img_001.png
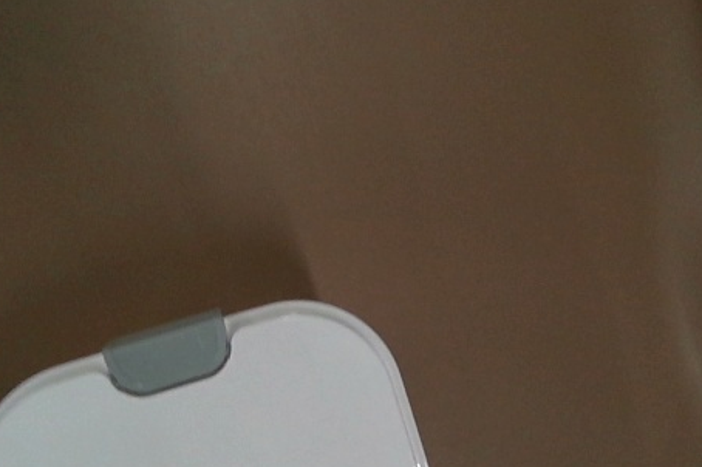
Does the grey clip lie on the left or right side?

left

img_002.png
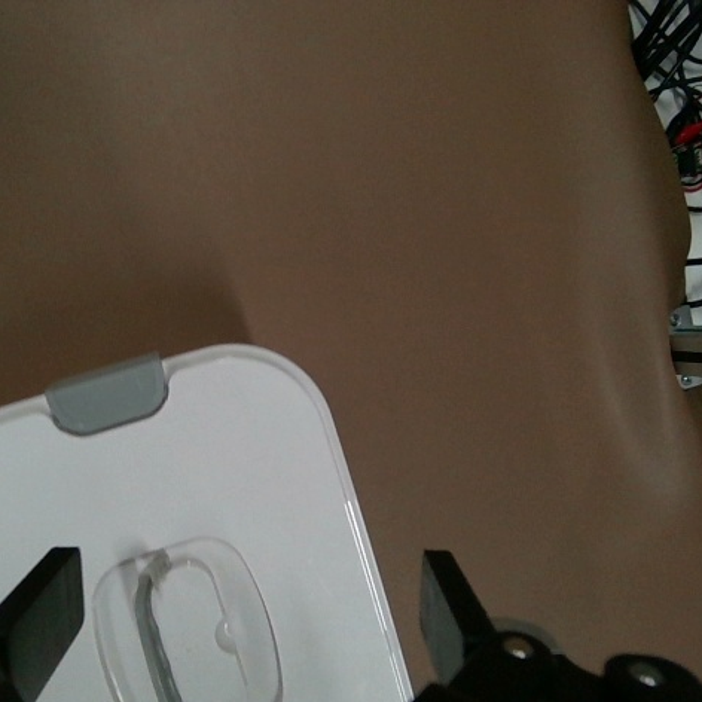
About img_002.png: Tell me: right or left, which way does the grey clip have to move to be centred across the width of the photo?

right

